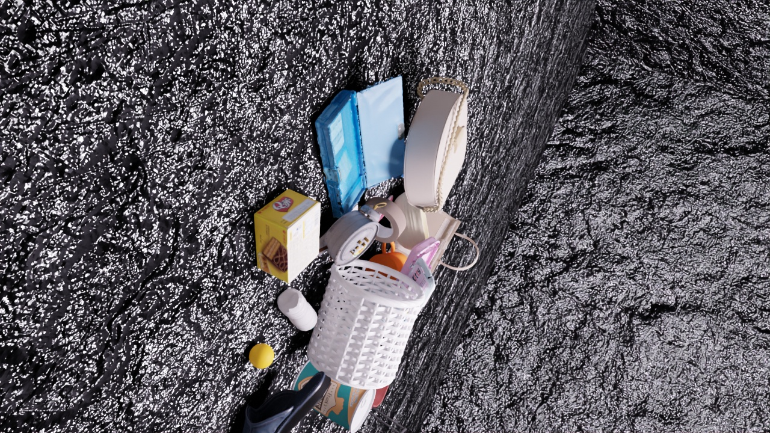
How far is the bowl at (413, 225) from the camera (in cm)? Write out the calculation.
Edge pixels: (404, 192), (407, 250)
True size across the line of sight: about 13.1 cm
Size in pixels = sqrt((407 - 404)^2 + (250 - 192)^2) = 58 px
Focal length: about 550 px
Depth = focal length * true size / size in pixels = 550 * 13.1 / 58 = 124.2 cm
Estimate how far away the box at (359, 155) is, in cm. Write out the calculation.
Edge pixels: (340, 91), (340, 217)
True size across the line of sight: about 21.4 cm
Size in pixels = 217 - 91 = 126 px
Depth = focal length * true size / size in pixels = 550 * 21.4 / 126 = 93.4 cm
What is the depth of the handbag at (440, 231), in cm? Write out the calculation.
Edge pixels: (397, 243), (479, 256)
True size across the line of sight: about 20.8 cm
Size in pixels = sqrt((479 - 397)^2 + (256 - 243)^2) = 83 px
Depth = focal length * true size / size in pixels = 550 * 20.8 / 83 = 137.8 cm
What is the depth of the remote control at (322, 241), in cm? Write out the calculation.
Edge pixels: (358, 204), (318, 255)
True size across the line of sight: about 11.9 cm
Size in pixels = sqrt((358 - 318)^2 + (255 - 204)^2) = 65 px
Depth = focal length * true size / size in pixels = 550 * 11.9 / 65 = 100.7 cm
